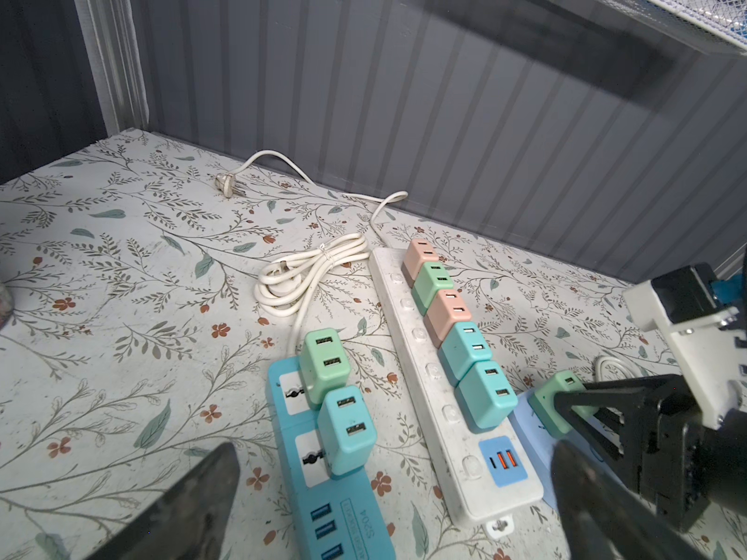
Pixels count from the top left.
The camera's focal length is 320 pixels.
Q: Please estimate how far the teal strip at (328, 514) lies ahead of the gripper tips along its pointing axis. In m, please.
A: roughly 0.057 m
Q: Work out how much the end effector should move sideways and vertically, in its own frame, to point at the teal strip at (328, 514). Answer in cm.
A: 4.0 cm left, 12.8 cm down
